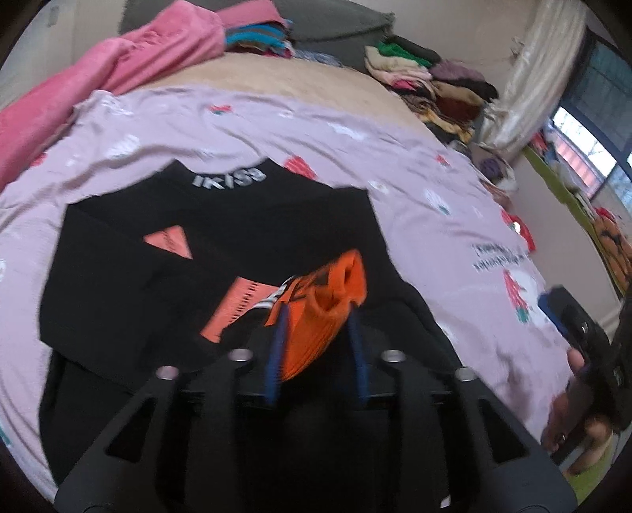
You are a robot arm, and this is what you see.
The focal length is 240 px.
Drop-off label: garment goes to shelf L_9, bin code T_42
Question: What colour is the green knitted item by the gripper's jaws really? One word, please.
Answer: Orange

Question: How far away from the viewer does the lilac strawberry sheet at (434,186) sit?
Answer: 48.5 cm

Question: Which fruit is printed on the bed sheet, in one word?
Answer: Strawberry

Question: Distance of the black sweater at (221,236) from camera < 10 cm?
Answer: no

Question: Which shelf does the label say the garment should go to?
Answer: The garment should go to shelf L_9.

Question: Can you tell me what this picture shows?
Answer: A black long-sleeved top lies on a bed with a pale purple strawberry-print sheet, with an orange knitted item held by a dark gripper in front and piles of folded clothes at the back.

